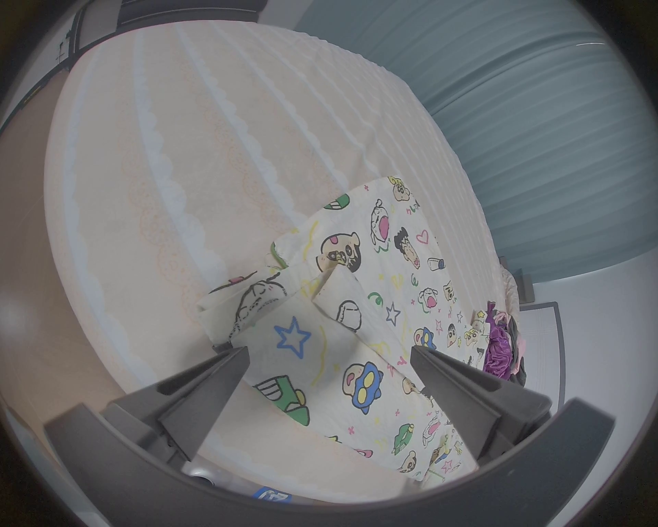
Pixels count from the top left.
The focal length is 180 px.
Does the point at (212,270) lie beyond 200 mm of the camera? no
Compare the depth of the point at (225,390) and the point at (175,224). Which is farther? the point at (175,224)
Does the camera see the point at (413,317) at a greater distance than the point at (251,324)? yes
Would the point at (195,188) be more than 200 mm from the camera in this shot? no
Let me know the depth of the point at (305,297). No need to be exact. about 125 mm
